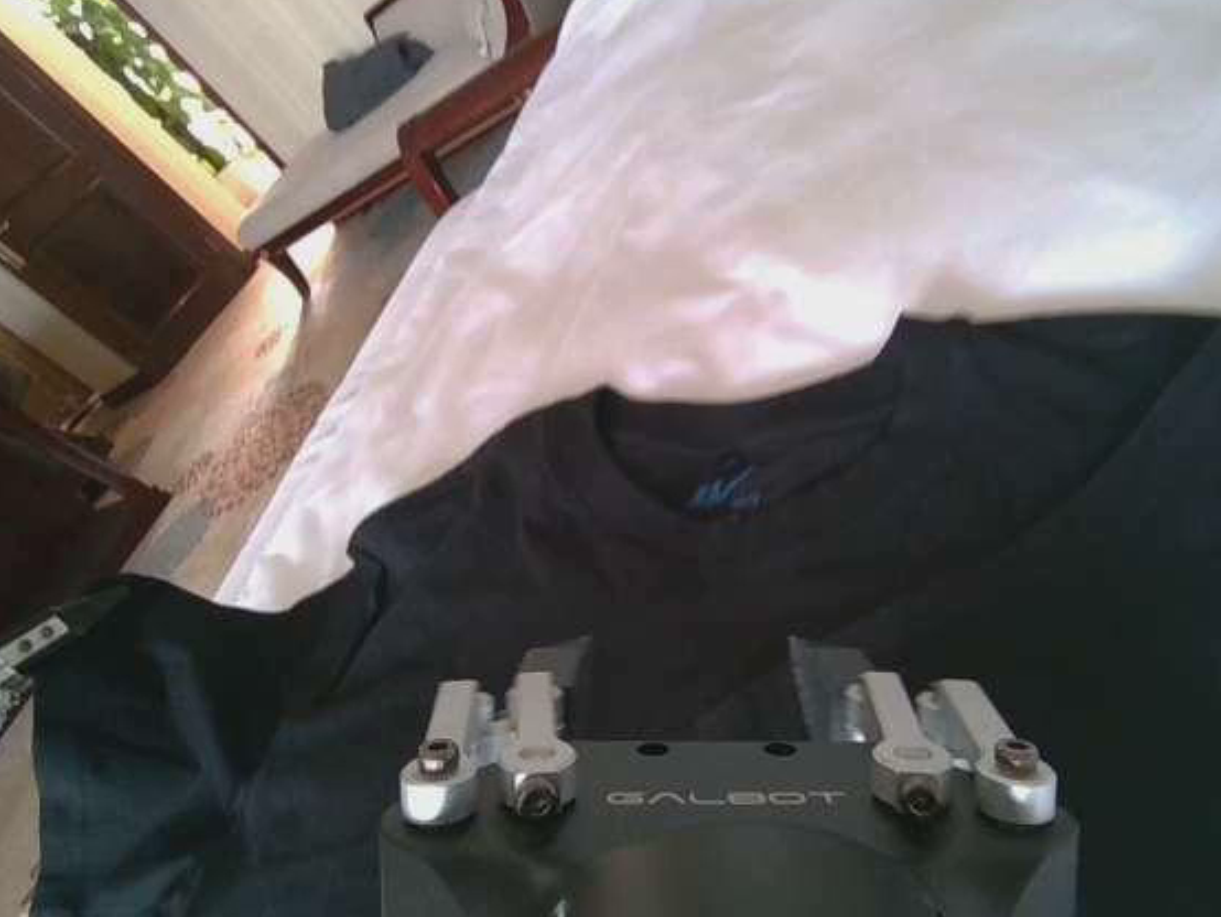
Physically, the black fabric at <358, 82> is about 0.44 m in length.
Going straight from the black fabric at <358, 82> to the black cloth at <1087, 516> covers 3.60 m.
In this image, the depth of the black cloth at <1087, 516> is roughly 0.27 m.
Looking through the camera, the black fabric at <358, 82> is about 3.29 m away.
